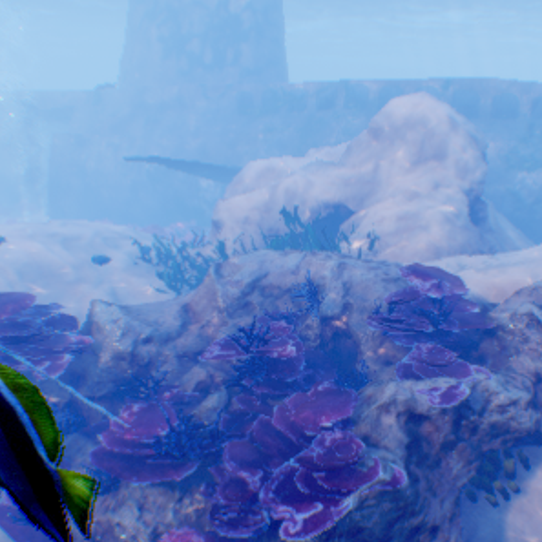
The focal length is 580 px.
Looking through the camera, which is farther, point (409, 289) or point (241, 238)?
point (241, 238)

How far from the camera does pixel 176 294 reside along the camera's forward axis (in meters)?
14.1

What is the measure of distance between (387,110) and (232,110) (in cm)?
1205

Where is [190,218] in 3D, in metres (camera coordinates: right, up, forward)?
(-3.41, 2.17, 26.30)

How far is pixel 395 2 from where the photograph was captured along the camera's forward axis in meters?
42.6

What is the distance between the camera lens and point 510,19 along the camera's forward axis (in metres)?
47.0

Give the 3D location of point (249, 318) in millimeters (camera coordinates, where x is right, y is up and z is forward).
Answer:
(-329, -809, 9502)

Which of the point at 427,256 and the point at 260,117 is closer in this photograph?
the point at 427,256

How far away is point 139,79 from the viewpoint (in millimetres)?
31181

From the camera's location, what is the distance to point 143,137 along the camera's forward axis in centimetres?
2785

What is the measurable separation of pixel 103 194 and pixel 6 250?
14412 mm

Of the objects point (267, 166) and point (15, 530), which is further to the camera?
point (267, 166)

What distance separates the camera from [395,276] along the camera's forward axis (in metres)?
9.66

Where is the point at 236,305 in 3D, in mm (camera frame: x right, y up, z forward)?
(-546, -617, 9739)

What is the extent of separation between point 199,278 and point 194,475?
25.1ft

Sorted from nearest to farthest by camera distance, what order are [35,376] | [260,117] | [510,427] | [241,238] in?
[510,427], [35,376], [241,238], [260,117]

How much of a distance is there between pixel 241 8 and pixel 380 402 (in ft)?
79.5

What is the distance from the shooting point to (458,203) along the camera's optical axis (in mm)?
12741

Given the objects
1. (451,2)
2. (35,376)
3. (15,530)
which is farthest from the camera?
(451,2)

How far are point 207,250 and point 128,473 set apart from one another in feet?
29.3

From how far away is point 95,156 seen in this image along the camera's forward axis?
94.2 ft

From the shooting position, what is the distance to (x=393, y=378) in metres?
7.15

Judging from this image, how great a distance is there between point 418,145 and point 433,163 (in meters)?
0.66
